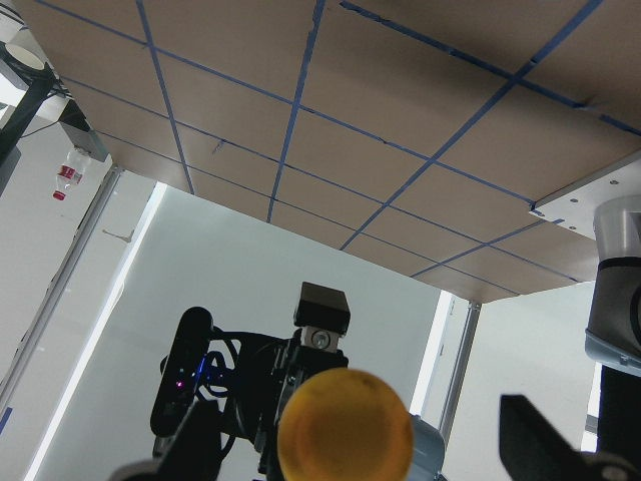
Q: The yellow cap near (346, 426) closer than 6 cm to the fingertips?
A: yep
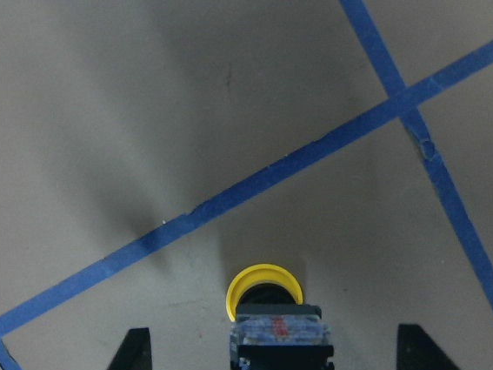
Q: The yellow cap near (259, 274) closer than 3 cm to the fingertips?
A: nope
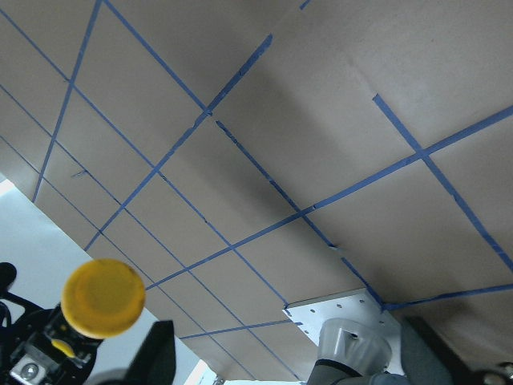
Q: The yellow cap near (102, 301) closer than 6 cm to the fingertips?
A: nope
